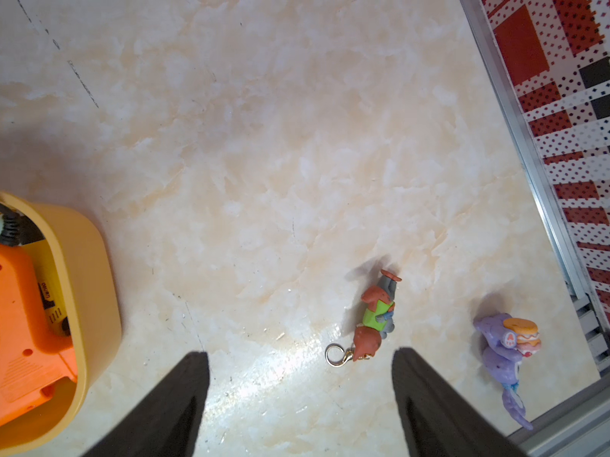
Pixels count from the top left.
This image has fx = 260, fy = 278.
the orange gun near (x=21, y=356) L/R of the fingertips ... Left.
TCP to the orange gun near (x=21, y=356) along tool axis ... 56 mm.
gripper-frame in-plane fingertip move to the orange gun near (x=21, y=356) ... Left: 190 mm, down: 66 mm.
